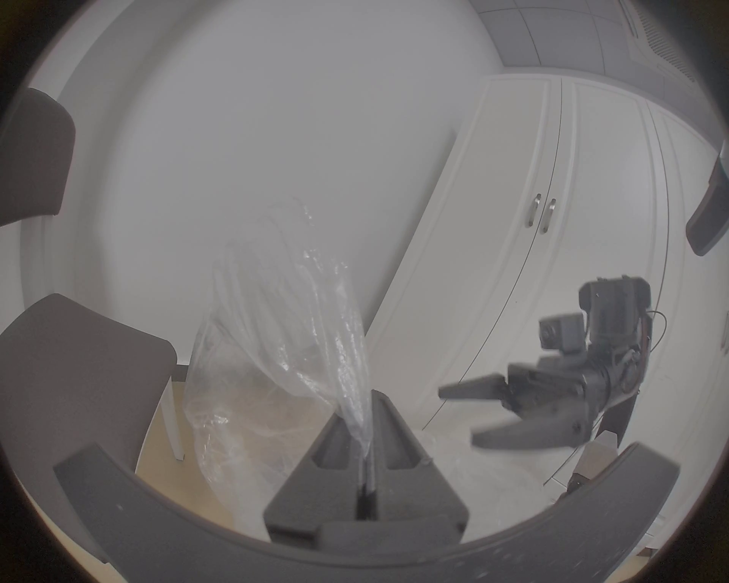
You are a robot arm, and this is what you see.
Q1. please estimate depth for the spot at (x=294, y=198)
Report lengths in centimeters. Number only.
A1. 60.2

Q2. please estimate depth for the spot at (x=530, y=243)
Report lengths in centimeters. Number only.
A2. 43.6

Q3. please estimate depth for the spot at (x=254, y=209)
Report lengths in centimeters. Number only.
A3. 54.3

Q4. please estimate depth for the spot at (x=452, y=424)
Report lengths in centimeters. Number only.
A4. 49.6

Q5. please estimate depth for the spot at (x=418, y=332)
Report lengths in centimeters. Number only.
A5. 64.3

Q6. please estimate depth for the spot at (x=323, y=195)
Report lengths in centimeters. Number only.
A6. 65.7

